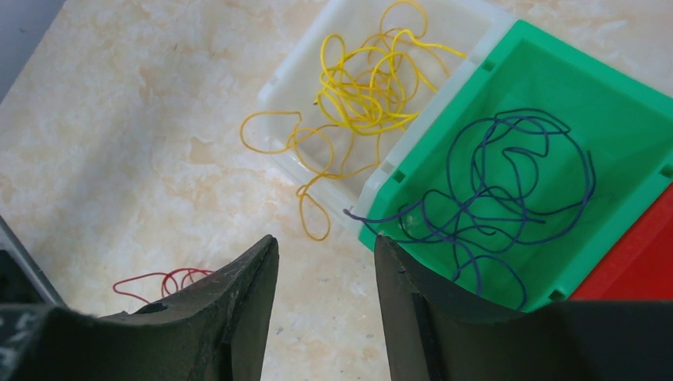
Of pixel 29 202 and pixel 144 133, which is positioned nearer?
pixel 144 133

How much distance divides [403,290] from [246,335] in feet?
0.14

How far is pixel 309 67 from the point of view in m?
0.27

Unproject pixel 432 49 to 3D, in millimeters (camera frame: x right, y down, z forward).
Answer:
(82, -122, 292)

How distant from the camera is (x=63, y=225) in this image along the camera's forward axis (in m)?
0.41

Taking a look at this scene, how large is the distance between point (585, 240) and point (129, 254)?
41.7 centimetres

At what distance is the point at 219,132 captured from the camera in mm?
363

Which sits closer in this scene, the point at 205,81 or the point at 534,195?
the point at 534,195

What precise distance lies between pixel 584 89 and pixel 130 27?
0.48 metres

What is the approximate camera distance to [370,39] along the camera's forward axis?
0.31 metres

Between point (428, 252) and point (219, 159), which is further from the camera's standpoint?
point (219, 159)

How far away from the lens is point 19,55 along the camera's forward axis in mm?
498

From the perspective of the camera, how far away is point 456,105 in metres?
0.22

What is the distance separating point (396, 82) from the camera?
0.30m

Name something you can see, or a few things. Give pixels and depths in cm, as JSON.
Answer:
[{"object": "green bin", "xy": [555, 71], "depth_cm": 21.5}, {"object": "white bin", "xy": [290, 79], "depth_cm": 26.1}]

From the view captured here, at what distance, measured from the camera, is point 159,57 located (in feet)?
1.31

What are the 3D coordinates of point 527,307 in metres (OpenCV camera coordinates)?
(0.110, 0.066, 0.196)

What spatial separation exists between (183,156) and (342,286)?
0.726 ft
